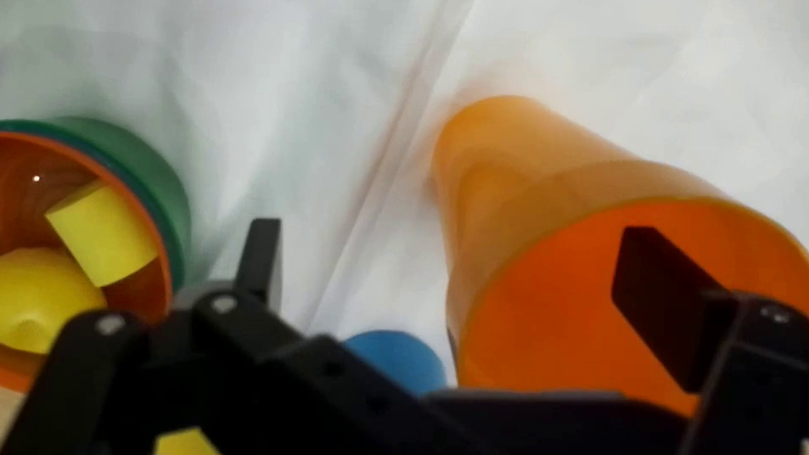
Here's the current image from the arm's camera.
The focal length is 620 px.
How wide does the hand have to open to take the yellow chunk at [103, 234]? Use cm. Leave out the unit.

3.1

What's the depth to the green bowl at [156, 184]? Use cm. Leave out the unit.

26.0

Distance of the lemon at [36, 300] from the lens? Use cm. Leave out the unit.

25.8

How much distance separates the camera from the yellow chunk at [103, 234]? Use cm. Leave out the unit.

24.5

